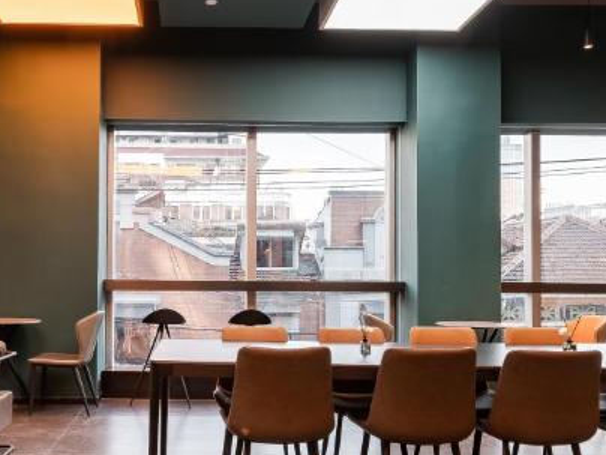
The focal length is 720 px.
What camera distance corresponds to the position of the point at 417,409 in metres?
3.55

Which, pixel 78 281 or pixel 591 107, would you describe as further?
pixel 591 107

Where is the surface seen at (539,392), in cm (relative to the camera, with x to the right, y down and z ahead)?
(110, 79, 357)

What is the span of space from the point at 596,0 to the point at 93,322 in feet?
20.6

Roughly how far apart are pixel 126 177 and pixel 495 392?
5.48 meters

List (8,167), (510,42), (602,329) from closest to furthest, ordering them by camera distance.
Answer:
(602,329) → (8,167) → (510,42)

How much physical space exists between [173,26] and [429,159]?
9.95ft

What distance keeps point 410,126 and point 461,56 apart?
88 centimetres

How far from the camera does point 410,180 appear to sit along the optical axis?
803 cm

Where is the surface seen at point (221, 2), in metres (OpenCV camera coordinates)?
(-0.80, -2.10, 6.80)

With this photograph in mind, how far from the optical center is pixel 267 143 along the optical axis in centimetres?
832

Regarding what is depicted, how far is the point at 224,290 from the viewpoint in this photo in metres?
8.00

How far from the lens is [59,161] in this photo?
712 centimetres

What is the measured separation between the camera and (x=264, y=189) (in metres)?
8.31

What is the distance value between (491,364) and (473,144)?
14.6 feet

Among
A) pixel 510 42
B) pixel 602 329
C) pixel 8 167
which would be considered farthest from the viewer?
pixel 510 42

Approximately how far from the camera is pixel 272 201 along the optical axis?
327 inches

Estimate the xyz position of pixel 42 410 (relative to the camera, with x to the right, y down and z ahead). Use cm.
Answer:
(-253, 177, 659)

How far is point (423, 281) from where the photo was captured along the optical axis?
25.3 ft

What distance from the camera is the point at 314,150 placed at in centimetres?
844

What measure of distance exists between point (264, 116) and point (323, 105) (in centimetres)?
65
